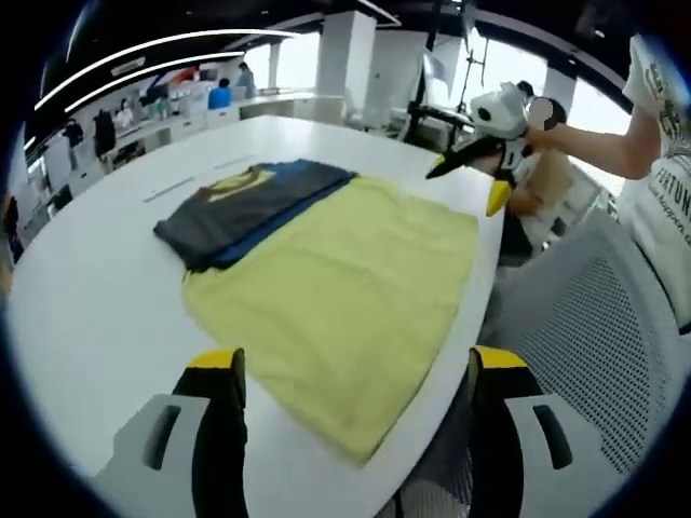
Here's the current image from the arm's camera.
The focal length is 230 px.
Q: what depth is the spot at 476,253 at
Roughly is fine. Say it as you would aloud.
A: twenty-nine centimetres
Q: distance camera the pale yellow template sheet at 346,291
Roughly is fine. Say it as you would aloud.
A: twenty-two centimetres
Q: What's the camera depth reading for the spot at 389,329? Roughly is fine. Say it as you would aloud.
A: nineteen centimetres
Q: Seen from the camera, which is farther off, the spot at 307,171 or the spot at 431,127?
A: the spot at 431,127
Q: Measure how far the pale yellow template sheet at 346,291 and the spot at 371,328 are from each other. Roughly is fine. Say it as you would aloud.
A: five centimetres
